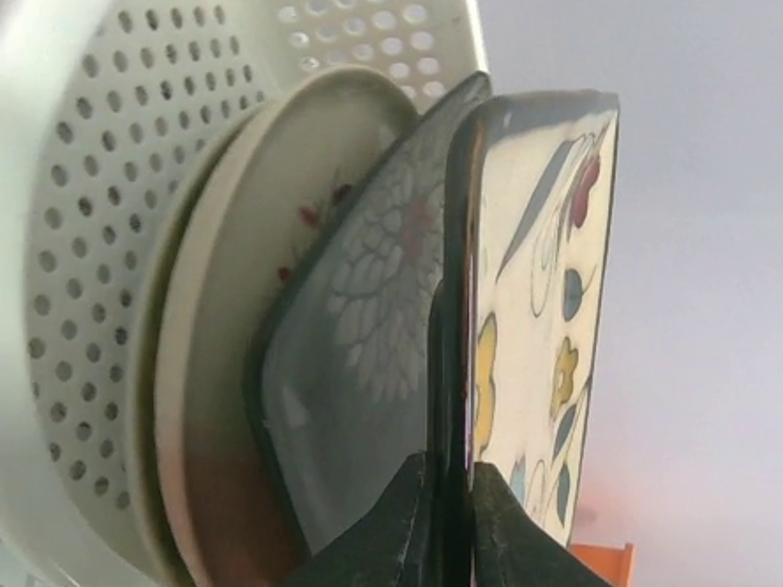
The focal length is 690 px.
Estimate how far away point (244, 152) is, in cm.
18.7
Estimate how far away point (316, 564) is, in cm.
8.7
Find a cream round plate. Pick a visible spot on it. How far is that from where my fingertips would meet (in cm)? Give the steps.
Where the fingertips would meet: pixel (454, 472), depth ≈ 14.9 cm
Cream round plate: pixel (295, 161), depth ≈ 20.7 cm
Ahead = object depth - fingertip depth = 20.7 - 14.9 = 5.8 cm
Right of the fingertips ≈ -4.8 cm
Down from the fingertips ≈ -8.6 cm
Total distance = √(ahead² + right² + down²) = √(5.8² + (-4.8)² + (-8.6)²) = 11.4 cm
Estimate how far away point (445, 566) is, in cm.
12.3
